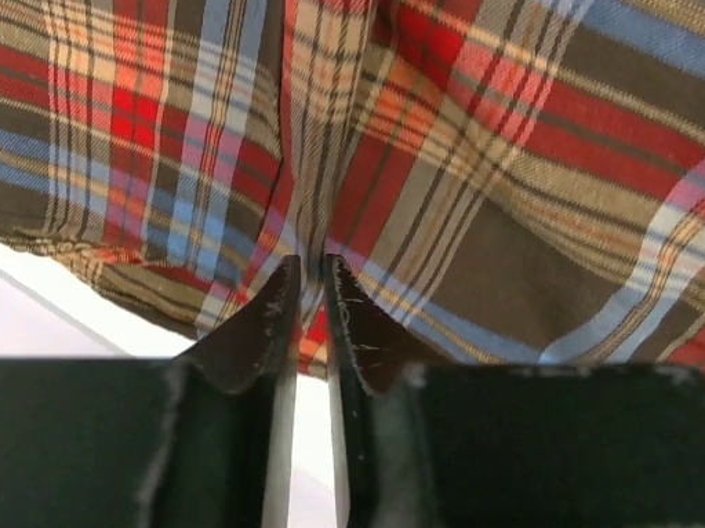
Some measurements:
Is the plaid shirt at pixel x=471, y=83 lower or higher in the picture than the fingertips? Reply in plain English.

The plaid shirt at pixel x=471, y=83 is higher in the picture.

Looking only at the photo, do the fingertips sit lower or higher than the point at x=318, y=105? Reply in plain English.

In the photo, the fingertips appear lower than the point at x=318, y=105.

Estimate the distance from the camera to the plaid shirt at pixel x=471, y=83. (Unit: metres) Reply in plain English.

0.128 m.

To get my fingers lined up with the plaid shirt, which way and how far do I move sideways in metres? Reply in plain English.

Estimate: 0.038 m right.

